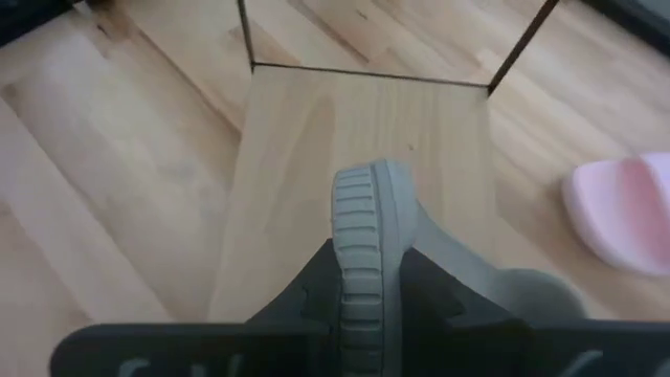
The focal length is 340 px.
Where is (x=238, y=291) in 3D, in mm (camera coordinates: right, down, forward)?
(-61, 65, 222)

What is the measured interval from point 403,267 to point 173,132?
0.29m

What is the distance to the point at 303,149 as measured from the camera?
0.26 metres

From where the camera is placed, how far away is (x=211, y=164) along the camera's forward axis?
298mm

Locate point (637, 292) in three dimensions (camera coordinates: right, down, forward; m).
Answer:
(0.248, 0.083, 0.274)

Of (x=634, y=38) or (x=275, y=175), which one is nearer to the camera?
(x=275, y=175)

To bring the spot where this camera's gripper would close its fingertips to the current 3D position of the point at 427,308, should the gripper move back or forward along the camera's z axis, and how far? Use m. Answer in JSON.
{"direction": "back", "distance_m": 0.044}

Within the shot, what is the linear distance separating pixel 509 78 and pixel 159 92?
342 millimetres

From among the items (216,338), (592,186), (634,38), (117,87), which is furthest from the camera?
(634,38)

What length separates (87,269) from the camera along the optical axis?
0.27 meters

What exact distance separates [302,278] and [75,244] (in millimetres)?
282

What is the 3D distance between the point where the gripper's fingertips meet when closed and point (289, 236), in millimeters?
134

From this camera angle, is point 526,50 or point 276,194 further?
point 526,50

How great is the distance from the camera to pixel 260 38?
34.3 centimetres

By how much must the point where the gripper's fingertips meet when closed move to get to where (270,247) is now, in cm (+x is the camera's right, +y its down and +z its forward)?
(-5.3, 2.0, 12.4)

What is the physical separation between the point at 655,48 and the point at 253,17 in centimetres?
42.3

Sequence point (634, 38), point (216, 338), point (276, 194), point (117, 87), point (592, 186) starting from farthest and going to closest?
point (634, 38)
point (117, 87)
point (592, 186)
point (276, 194)
point (216, 338)

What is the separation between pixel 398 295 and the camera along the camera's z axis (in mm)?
82

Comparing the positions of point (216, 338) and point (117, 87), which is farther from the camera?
point (117, 87)

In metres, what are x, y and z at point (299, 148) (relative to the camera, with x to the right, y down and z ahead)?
(-0.024, -0.032, 0.259)

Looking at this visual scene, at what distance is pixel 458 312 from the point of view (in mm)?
61

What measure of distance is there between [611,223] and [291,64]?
0.31 m

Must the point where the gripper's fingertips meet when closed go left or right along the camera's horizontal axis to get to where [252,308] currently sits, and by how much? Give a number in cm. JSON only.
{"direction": "left", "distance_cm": 6.2}

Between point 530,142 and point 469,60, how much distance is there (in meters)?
0.10

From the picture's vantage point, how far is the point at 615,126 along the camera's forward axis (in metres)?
0.32

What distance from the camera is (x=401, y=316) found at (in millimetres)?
80

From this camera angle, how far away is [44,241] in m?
0.27
